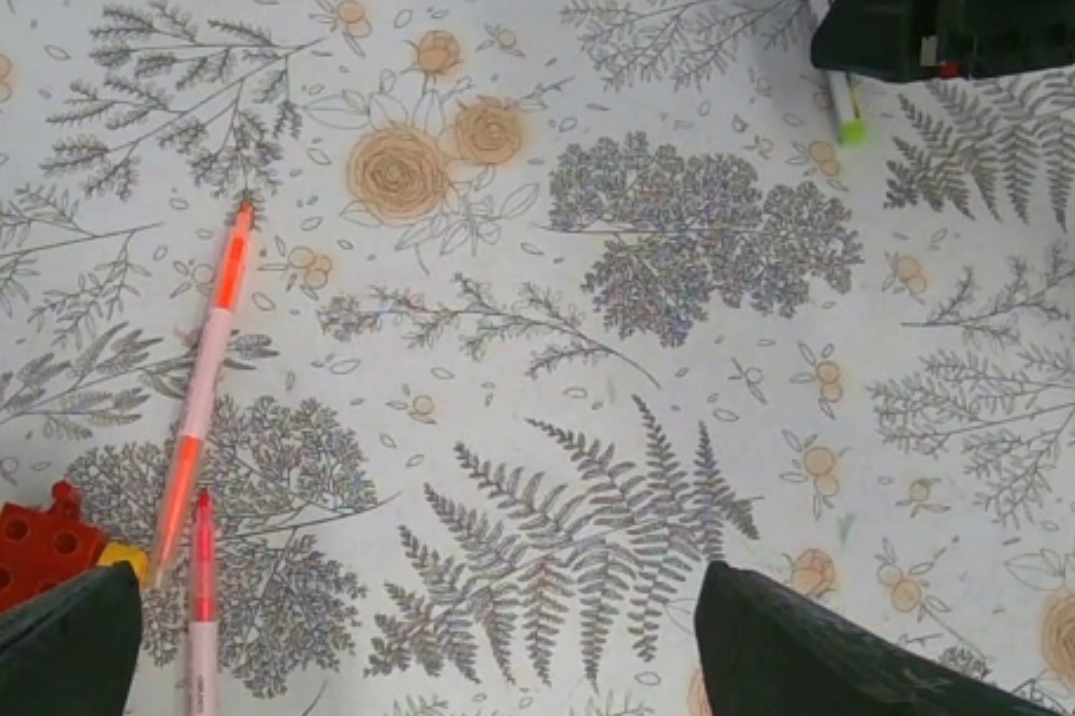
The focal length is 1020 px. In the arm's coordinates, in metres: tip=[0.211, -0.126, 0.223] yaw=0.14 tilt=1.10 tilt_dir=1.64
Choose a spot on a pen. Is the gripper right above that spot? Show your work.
Pen: at (218, 330)
Where the gripper would land: (332, 651)
Gap right in the picture ≈ -0.044 m
Gap up in the picture ≈ 0.111 m
Picture right, in the arm's axes = (cos(yaw), sin(yaw)) = (cos(0.14), sin(0.14)) = (0.990, 0.140)
Picture up, in the arm's axes = (-sin(yaw), cos(yaw)) = (-0.140, 0.990)
Move = gap right * picture right + gap up * picture up = -0.044 * (0.990, 0.140) + 0.111 * (-0.140, 0.990) = (-0.059, 0.104) m
Goal = tip + move = (0.211, -0.126) + (-0.059, 0.104) = (0.152, -0.022) m
Length of the move = sqrt((-0.059)^2 + 0.104^2) = 0.120 m
Lined up (within 0.02 m)? 0.120 >= 0.02, so no
